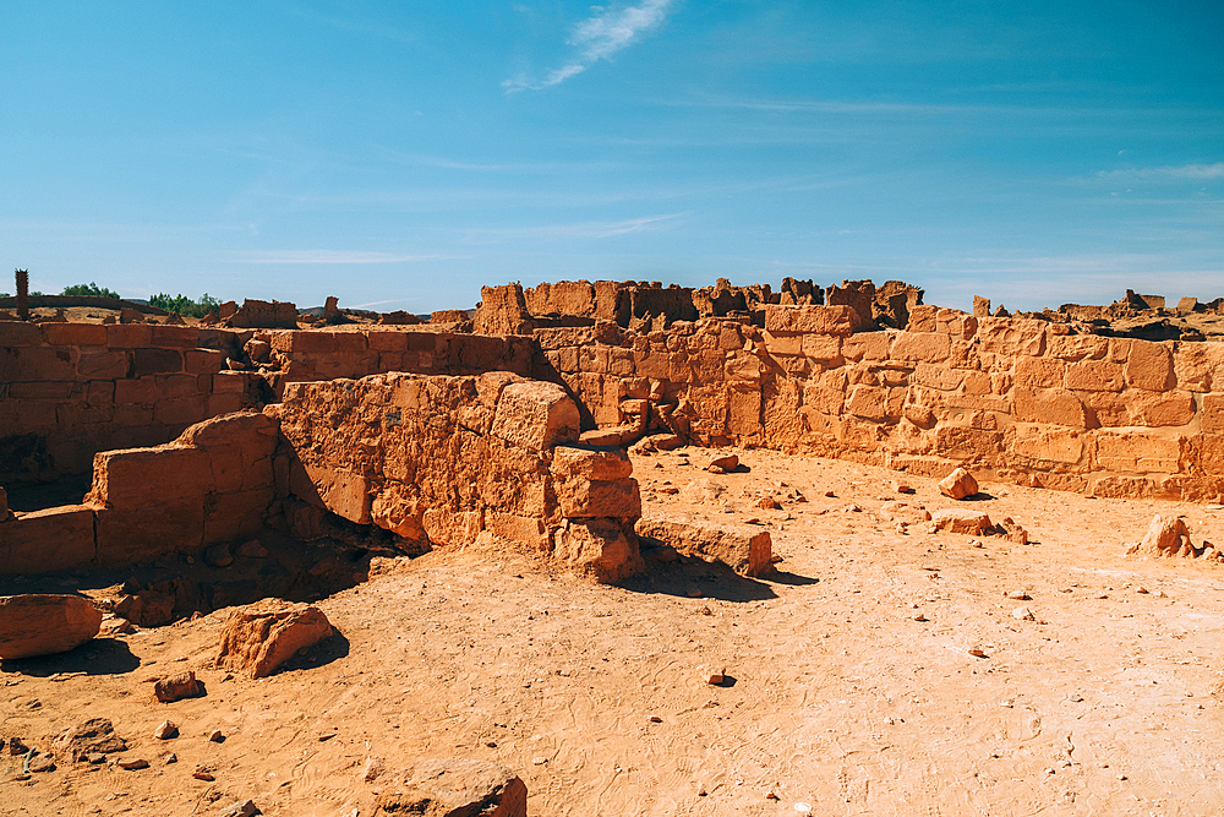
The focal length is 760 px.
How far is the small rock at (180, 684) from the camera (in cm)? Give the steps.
Edge pixels: (154, 692), (204, 684)
Physical span ~ 26.7 cm
Apparent span = sqrt((204 - 154)**2 + (692 - 684)**2) = 51 px
Depth = focal length * physical span / apparent span = 760 * 26.7 / 51 = 397.9 cm
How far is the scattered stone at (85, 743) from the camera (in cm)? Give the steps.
Edge pixels: (52, 751), (116, 734)
Physical span ~ 30.3 cm
Apparent span = sqrt((116 - 52)**2 + (751 - 734)**2) = 66 px
Depth = focal length * physical span / apparent span = 760 * 30.3 / 66 = 348.9 cm
